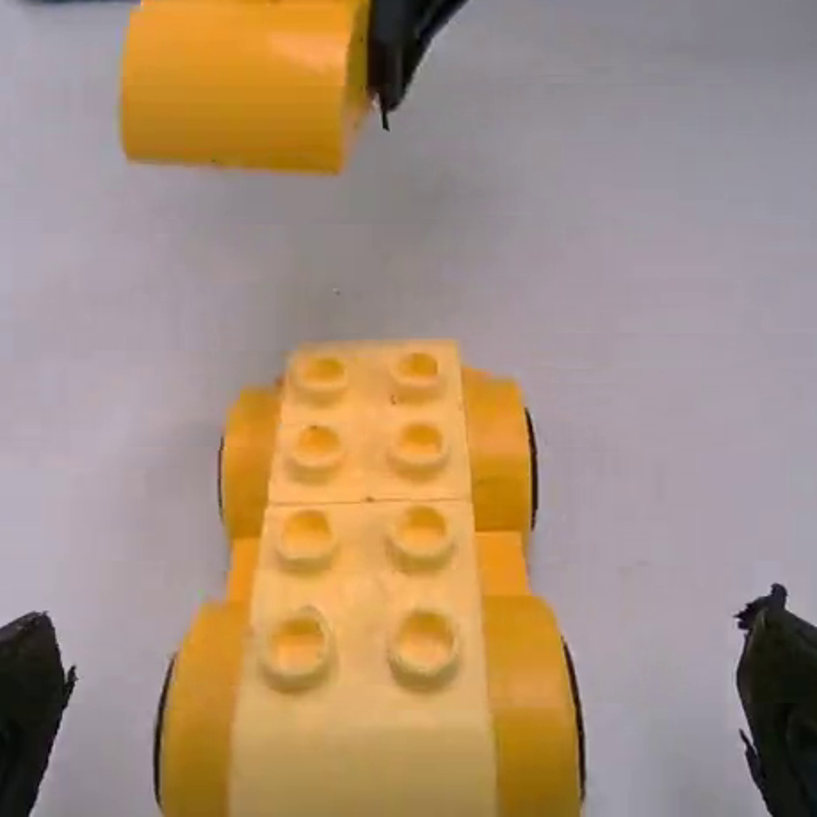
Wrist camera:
wrist-cam TCP alignment to the held yellow block located at (242,79) ... Left 22 millimetres, up 70 millimetres
camera-to-held yellow block located at (242,79) distance ... 95 millimetres
